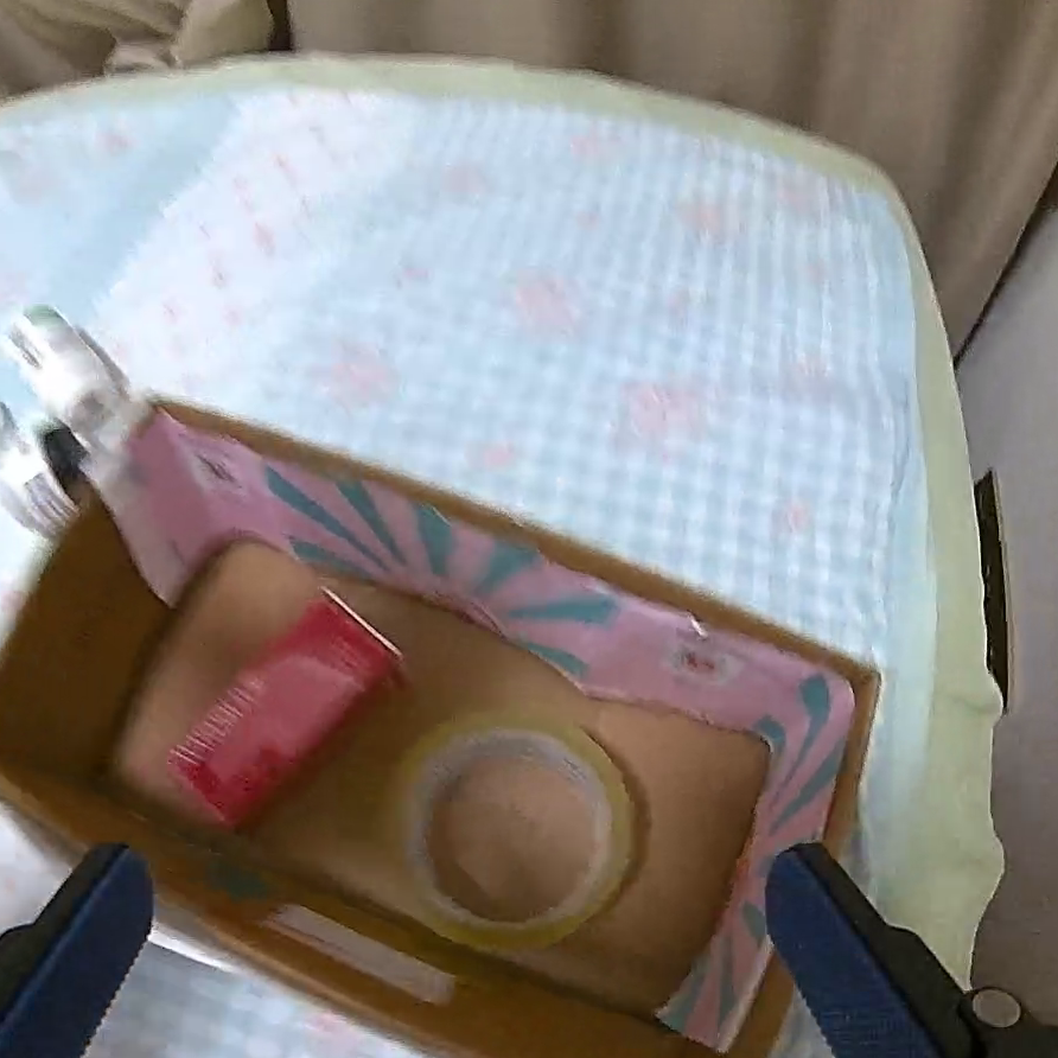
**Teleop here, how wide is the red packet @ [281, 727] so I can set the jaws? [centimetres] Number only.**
4.5

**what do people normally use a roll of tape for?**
it's normally used for sticking things together or sealing packages.

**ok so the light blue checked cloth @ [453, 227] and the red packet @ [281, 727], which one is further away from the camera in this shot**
light blue checked cloth

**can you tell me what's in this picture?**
an open cardboard box holding a red packet and a roll of tape sits on a table with a light blue checked cloth, with two dark blue gripper fingers at the bottom edges.

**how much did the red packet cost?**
i can't tell its price from the photo.

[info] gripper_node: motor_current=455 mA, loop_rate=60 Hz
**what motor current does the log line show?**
it shows a motor current of 455 mA.

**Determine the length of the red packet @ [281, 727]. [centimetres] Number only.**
10.3

